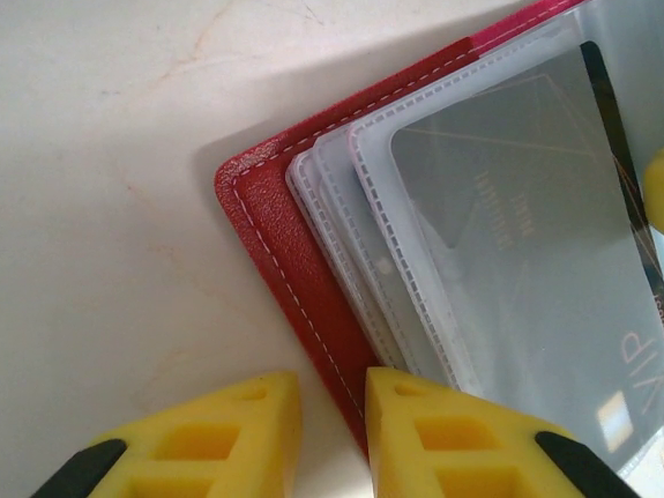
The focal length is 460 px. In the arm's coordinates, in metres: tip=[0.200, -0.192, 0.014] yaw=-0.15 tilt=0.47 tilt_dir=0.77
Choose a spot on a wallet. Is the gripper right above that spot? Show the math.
Wallet: at (620, 23)
Spot straight below the gripper: (330, 389)
Gap right in the image ≈ 0.066 m
Gap up in the image ≈ 0.077 m
Image right, in the arm's axes = (cos(yaw), sin(yaw)) = (cos(-0.15), sin(-0.15)) = (0.989, -0.149)
Image up, in the arm's axes = (-sin(yaw), cos(yaw)) = (0.149, 0.989)
Move = gap right · image right + gap up · image up = 0.066 · (0.989, -0.149) + 0.077 · (0.149, 0.989) = (0.077, 0.066) m
Goal = tip + move = (0.200, -0.192) + (0.077, 0.066) = (0.277, -0.126) m
Length of the move = √(0.077² + 0.066²) = 0.101 m
Lined up (within 0.02 m)? 0.101 ≥ 0.02, so no
